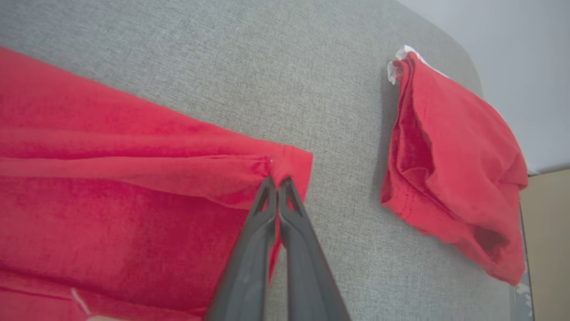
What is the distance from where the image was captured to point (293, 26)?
0.604 feet

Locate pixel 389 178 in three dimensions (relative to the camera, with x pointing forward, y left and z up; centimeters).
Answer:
(15.6, -7.5, -0.2)

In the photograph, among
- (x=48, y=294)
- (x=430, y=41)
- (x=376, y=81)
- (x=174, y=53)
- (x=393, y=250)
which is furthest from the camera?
(x=430, y=41)

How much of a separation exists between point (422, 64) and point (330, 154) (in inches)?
4.33

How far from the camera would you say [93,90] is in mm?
116

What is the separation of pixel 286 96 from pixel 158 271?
0.451 feet

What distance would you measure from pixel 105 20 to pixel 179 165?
11.1cm

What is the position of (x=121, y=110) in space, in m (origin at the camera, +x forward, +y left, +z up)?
(0.119, 0.091, 0.037)

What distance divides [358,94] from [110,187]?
18.9 cm

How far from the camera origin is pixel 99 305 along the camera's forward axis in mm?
99

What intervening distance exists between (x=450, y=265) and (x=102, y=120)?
0.273 meters

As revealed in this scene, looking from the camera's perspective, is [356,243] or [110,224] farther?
[356,243]

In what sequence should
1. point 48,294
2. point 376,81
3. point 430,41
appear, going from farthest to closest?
point 430,41
point 376,81
point 48,294

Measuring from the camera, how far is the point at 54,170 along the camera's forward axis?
10.3cm

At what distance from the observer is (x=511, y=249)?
0.144 m

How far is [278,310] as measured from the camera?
131mm

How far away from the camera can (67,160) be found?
0.106 metres

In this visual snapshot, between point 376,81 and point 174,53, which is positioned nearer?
point 174,53

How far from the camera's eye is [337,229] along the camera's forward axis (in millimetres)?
152

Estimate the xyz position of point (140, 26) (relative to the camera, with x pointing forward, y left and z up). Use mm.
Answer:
(138, 95, 98)

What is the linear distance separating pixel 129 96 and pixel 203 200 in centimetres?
7.2

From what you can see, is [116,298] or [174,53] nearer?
[116,298]

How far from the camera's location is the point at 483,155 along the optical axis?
0.163 metres
